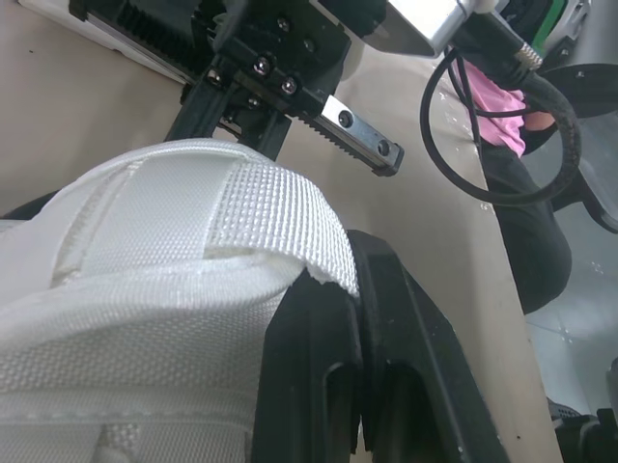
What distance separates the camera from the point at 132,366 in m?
0.080

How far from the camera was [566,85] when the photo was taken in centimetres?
23.8

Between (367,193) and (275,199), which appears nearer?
(275,199)

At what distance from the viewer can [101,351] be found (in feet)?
0.257

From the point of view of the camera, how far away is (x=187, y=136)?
114 millimetres

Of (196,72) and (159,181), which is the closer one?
(159,181)

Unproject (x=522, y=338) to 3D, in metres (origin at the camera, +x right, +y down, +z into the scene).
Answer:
(0.125, 0.065, 0.224)

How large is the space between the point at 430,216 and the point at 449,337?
197 mm

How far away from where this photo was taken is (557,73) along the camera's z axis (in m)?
0.233

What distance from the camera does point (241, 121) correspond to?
13.0 cm

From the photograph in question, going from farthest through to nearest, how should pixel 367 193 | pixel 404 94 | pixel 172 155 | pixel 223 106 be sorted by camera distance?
pixel 404 94, pixel 367 193, pixel 223 106, pixel 172 155

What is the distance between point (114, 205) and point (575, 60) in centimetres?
26.2

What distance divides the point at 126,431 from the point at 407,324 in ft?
0.214

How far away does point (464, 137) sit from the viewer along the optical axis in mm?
332

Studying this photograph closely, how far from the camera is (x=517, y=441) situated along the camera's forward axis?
0.181 meters

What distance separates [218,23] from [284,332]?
0.113 m

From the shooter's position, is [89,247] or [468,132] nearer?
[89,247]

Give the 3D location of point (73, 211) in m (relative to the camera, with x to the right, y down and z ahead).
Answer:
(-0.049, -0.003, 0.078)

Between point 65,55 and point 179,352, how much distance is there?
182mm

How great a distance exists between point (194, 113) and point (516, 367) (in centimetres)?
20.7

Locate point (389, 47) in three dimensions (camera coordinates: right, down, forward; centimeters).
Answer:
(2.1, -5.0, 10.5)

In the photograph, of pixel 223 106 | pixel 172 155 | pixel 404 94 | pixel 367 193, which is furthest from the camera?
pixel 404 94

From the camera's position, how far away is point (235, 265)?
6.7 cm
